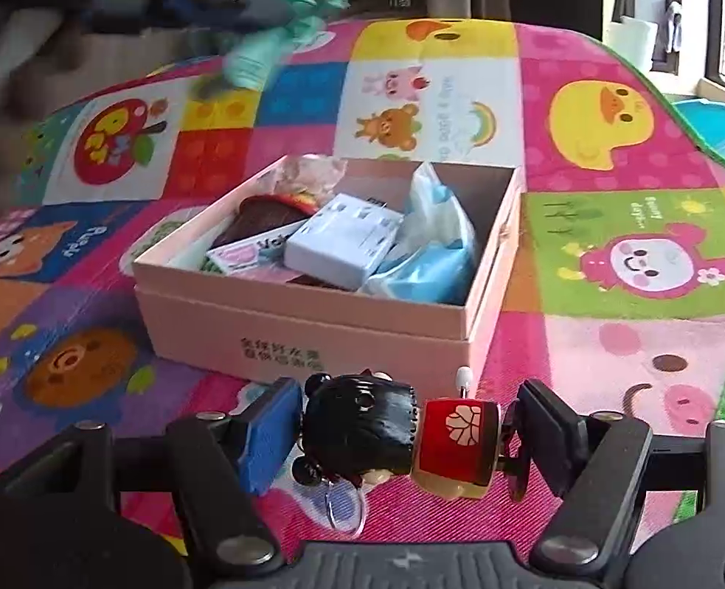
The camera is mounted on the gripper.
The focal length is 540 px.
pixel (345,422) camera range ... 0.123 m
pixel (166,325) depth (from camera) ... 0.310 m
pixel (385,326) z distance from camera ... 0.253 m
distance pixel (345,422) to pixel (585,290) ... 0.289 m
